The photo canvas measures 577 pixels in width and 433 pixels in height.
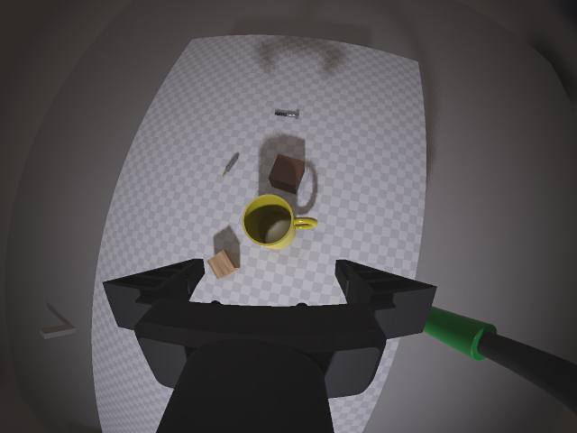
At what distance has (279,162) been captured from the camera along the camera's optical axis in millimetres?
394

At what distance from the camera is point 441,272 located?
1224 mm

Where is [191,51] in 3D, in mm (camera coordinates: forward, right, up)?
(545, -305, 518)

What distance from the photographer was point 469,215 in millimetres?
1275

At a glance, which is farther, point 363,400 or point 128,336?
point 128,336

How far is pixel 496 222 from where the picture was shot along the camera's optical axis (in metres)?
1.242

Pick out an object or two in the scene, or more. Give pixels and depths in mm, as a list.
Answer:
- mug (272,222): 421 mm
- block (223,264): 379 mm
- cube (287,173): 389 mm
- bolt (288,115): 457 mm
- plug (231,164): 444 mm

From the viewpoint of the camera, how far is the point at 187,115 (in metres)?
0.490

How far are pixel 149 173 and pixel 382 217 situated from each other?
52.4 centimetres

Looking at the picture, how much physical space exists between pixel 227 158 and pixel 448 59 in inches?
100.74

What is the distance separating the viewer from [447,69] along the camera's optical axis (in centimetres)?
152.5

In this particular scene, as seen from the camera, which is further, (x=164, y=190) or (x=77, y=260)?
(x=77, y=260)

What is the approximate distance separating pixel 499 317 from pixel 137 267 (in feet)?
7.151

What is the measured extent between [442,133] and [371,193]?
60.13 inches

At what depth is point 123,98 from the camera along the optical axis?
1717mm

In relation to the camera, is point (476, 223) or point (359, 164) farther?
point (476, 223)

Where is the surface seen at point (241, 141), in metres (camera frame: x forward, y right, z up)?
(0.463, -0.101, 0.160)

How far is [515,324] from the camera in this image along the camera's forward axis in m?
1.063
